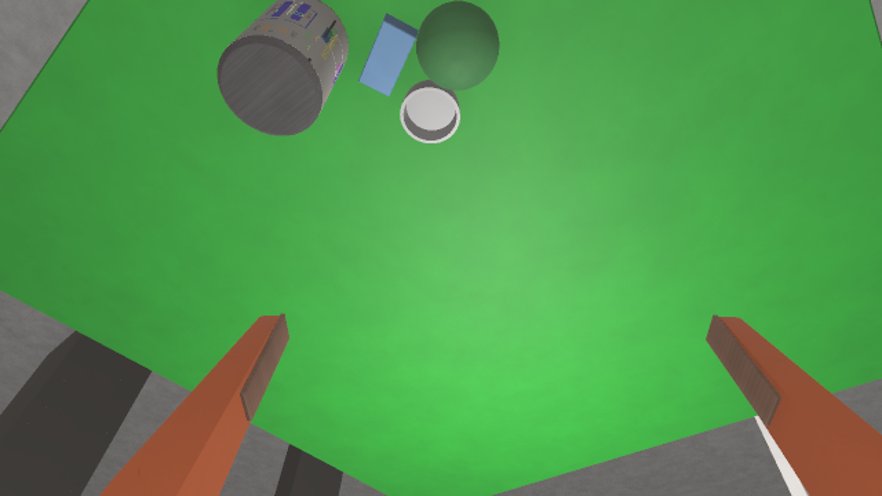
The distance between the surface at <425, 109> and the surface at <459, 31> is 4.4in.
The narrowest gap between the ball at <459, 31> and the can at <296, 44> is 2.4in.
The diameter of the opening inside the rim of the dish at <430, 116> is 1.9in.
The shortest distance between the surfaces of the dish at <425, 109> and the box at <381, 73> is 0.5in.
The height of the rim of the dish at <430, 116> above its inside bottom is 0.7in.
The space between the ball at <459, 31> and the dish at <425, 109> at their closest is 0.5in.
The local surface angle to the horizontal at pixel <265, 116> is 0 deg.
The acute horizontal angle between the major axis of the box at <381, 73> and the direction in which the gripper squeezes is 62 deg.
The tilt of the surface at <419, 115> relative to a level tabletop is 1 deg.
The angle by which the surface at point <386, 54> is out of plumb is 90 deg.
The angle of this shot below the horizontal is 49 deg.
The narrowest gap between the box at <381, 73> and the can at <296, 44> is 0.6in.
